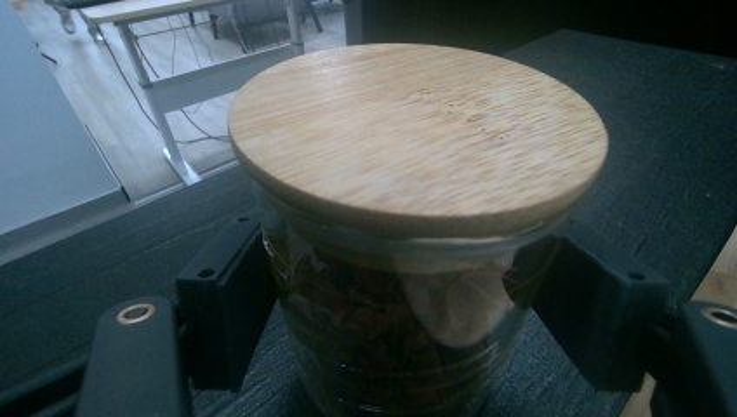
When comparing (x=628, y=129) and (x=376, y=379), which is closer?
(x=376, y=379)

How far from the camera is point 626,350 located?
0.226 ft

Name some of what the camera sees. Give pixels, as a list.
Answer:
- bamboo lid (418, 141)

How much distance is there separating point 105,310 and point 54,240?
1.700 m

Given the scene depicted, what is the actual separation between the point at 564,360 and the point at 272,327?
9.8 centimetres

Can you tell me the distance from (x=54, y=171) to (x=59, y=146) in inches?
3.71

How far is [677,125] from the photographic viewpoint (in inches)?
9.33

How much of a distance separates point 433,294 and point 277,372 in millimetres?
87

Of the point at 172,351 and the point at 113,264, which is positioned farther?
the point at 113,264

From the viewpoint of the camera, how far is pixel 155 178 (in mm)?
1761

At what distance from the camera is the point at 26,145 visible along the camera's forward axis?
4.147ft

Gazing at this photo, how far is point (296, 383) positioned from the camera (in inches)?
4.64

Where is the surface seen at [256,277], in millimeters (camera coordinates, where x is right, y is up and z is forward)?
(-24, -15, 82)

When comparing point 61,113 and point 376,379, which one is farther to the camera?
point 61,113

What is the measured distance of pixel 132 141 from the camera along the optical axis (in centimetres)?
202.3

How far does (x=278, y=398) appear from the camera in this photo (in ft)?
0.376

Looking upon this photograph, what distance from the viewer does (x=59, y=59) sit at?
304.7 cm

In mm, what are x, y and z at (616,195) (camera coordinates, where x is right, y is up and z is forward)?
(125, 6, 186)
